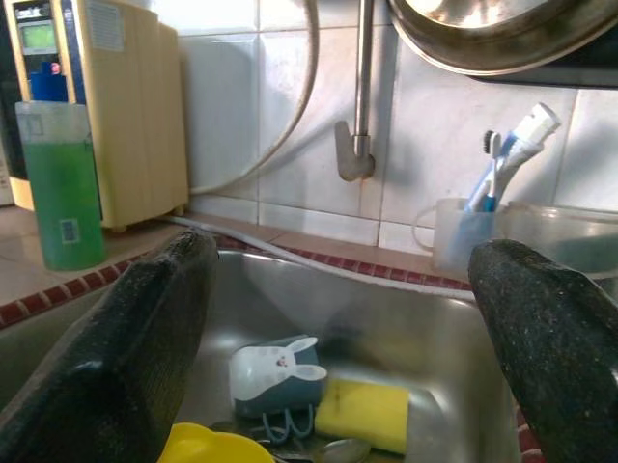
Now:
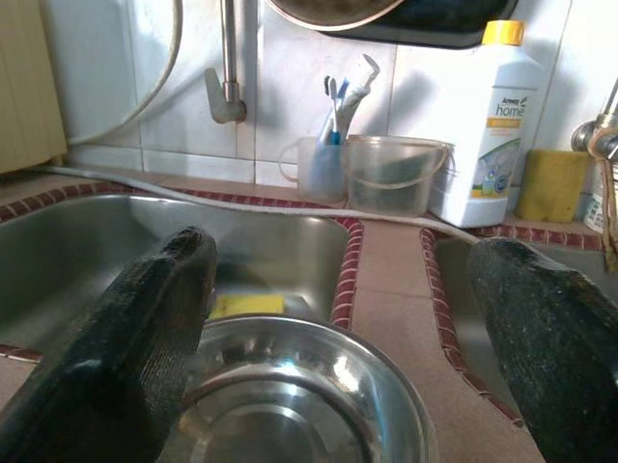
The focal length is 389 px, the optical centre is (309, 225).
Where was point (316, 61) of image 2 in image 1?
[463, 111]
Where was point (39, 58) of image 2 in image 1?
[174, 112]
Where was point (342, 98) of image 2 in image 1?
[505, 157]
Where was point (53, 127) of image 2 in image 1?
[178, 178]
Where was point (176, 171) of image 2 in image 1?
[291, 226]
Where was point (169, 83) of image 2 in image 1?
[293, 135]
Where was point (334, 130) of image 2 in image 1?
[490, 195]
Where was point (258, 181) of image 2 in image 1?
[381, 244]
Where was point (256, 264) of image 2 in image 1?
[376, 345]
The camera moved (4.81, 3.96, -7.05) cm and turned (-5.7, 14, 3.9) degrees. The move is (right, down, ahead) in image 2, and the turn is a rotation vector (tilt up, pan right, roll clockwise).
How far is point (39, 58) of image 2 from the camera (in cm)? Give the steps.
Same point in image 1: (174, 112)
Lens distortion: small
Corrected for the turn = (174, 112) rotated by (5.7, -14, -3.9) degrees = (37, 65)
Disparity in y = 65 - 58 = 7 px, too small to triangulate
Depth: about 55.1 cm
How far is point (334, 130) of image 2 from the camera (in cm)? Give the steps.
Same point in image 1: (490, 195)
Lens distortion: small
Corrected for the turn = (490, 195) rotated by (5.7, -14, -3.9) degrees = (382, 151)
Disparity in x = 382 - 334 = 48 px
Pixels from centre = 382 - 309 = 73 px
Depth = (focal length * move right - pixels from centre * move ahead) / disparity = (389 * 4.81 - 73 * (-7.05)) / 48 = (1871.09 - (-514.65)) / 48 = 2385.74 / 48 = 49.7 cm
